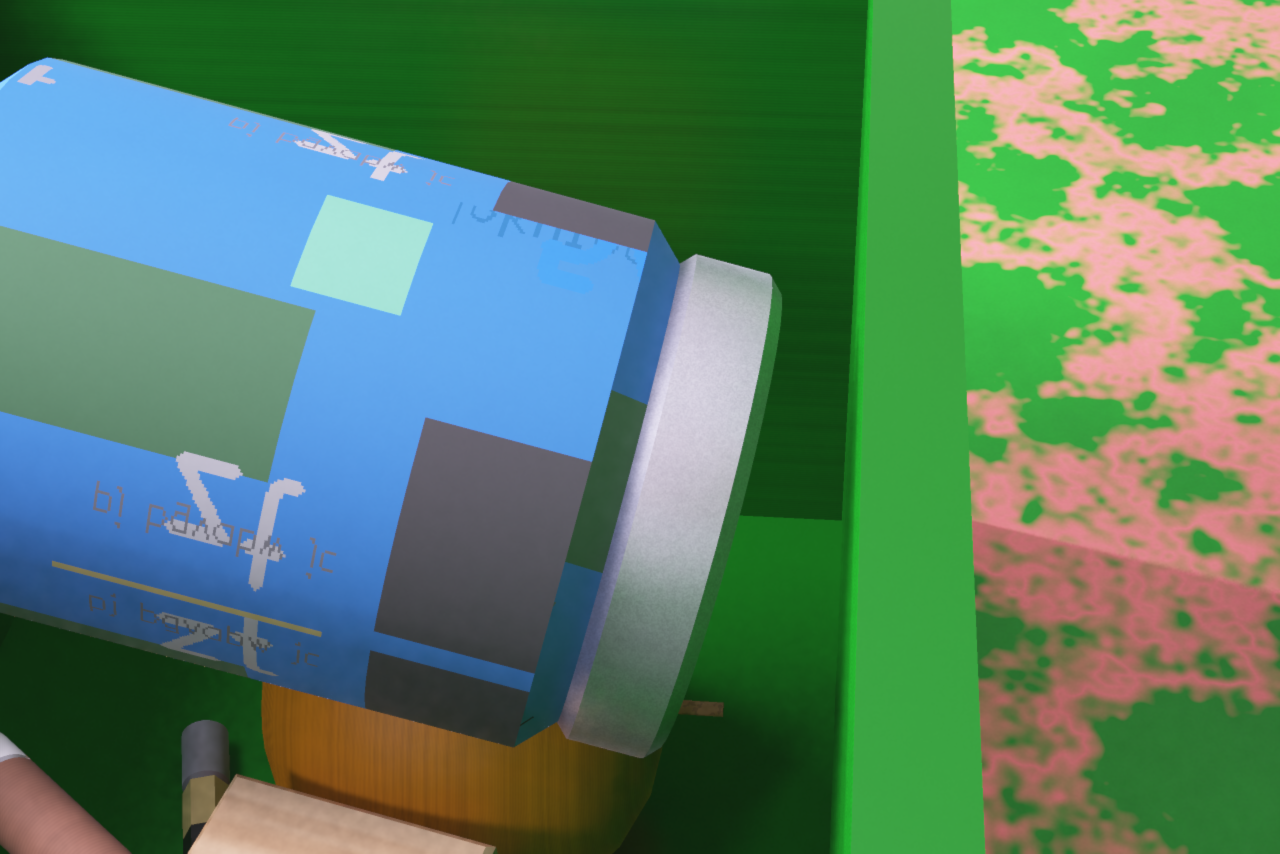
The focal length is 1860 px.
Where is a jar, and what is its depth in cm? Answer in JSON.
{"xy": [362, 415], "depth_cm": 23.1}
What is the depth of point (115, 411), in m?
0.231
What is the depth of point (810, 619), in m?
0.398
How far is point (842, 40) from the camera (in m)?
0.344
